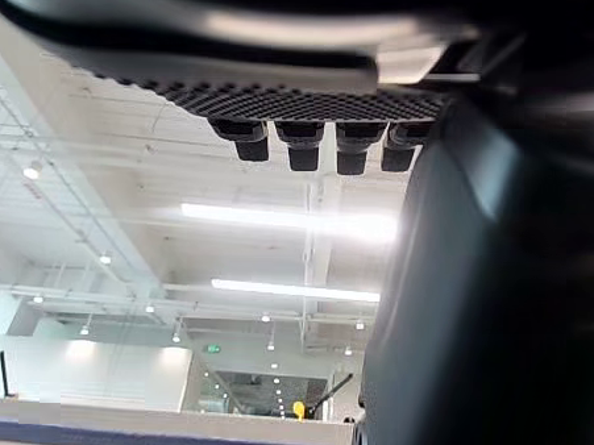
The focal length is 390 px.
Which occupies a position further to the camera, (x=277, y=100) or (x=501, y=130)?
(x=277, y=100)

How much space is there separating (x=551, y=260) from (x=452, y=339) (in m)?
0.01

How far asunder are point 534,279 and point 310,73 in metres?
0.04

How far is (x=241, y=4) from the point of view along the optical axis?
0.04 meters

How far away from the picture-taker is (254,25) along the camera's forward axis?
4.6 cm

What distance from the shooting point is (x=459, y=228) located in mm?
46

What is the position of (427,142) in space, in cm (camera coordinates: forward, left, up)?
(5.8, -2.0, 1.2)

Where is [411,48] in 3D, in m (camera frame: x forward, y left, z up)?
(0.047, -0.014, 0.022)

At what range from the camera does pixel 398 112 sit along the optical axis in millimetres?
69

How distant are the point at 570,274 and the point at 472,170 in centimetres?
1.5

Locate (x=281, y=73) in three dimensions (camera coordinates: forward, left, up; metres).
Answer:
(0.055, 0.002, 0.021)

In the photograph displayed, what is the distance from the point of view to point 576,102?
43 millimetres

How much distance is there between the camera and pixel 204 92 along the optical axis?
0.219 feet

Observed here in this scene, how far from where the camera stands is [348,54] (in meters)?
0.05

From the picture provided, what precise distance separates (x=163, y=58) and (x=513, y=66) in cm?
4.4

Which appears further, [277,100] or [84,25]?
[277,100]

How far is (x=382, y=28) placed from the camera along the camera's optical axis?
0.04 metres

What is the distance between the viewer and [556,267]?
0.126ft

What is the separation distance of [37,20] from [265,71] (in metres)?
0.03
